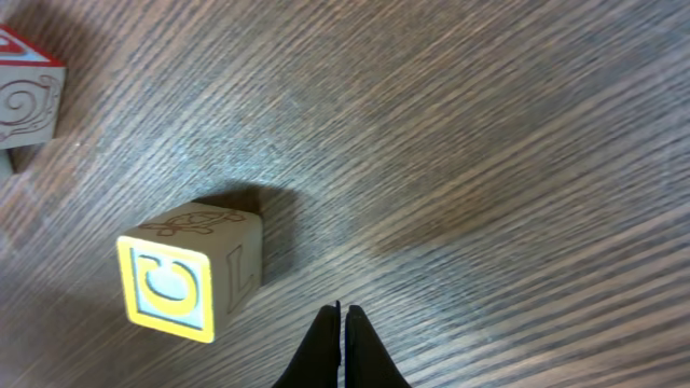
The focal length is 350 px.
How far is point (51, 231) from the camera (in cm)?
14.6
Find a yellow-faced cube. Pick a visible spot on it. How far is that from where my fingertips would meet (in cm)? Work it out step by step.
Where the fingertips would meet: at (340, 321), depth ≈ 9.5 cm
Yellow-faced cube: at (190, 252), depth ≈ 9.0 cm
Ahead = object depth − fingertip depth = 9.0 − 9.5 = -0.5 cm
Right of the fingertips ≈ -3.9 cm
Down from the fingertips ≈ -1.9 cm
Total distance = √(ahead² + right² + down²) = √((-0.5)² + (-3.9)² + (-1.9)²) = 4.4 cm
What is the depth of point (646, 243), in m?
0.089
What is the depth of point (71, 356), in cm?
16.9
